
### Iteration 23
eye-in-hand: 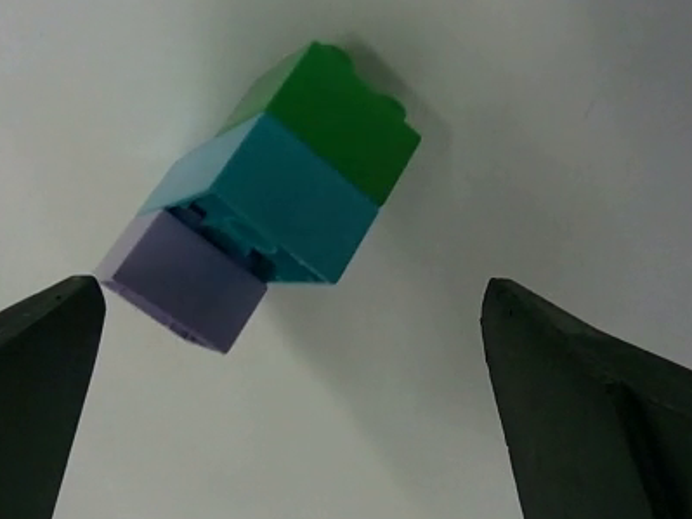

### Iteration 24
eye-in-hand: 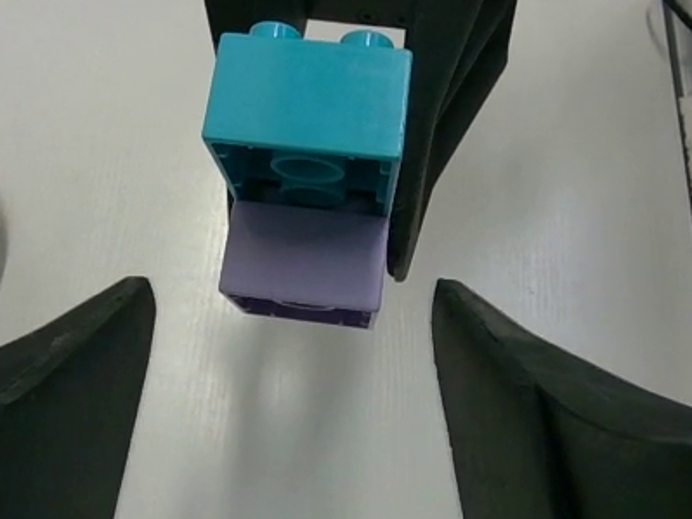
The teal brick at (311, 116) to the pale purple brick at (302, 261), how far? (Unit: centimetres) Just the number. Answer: 3.6
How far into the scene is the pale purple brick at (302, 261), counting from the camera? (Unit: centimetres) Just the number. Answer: 13.3
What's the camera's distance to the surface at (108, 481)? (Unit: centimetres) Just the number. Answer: 12.3
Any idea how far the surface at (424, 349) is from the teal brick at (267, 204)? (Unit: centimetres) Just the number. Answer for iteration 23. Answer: 11.1
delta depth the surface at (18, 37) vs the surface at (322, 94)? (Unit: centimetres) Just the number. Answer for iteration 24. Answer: 36.1
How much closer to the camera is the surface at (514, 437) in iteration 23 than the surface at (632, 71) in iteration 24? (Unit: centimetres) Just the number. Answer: 40.8
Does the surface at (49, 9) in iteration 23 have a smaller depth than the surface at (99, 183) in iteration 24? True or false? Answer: True
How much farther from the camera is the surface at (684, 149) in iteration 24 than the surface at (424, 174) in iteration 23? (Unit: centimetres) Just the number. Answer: 35.4
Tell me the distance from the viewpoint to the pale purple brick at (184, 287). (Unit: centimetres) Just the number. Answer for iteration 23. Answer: 14.3
